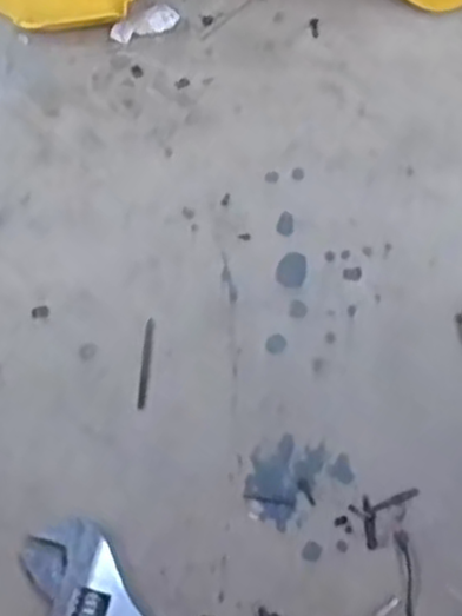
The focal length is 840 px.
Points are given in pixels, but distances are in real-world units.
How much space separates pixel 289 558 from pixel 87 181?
464 mm

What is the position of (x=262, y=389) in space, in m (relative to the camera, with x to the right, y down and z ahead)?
(0.032, 0.080, 0.857)

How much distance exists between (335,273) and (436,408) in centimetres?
17.3

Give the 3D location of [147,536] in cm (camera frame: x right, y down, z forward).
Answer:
(-7.6, 20.8, 79.9)

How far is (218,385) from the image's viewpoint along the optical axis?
2.821 ft

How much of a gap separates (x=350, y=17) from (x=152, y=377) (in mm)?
546

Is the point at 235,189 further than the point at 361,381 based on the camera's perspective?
Yes

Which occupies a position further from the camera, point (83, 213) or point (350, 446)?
point (83, 213)

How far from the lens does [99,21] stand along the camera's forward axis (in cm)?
102.2

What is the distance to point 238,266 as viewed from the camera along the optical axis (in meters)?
0.909

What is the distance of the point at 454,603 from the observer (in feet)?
2.516

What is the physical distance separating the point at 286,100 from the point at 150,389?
0.394 meters

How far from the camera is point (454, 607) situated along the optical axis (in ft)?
2.512

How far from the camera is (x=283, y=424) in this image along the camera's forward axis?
0.841 meters

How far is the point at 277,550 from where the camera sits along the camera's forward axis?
2.604 feet

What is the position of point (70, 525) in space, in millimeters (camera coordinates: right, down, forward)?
(-144, 193, 780)

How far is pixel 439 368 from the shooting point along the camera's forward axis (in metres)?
0.864

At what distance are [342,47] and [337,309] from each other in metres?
0.362

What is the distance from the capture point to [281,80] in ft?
3.327

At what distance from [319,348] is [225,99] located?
0.337 metres

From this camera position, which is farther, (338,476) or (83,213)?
(83,213)
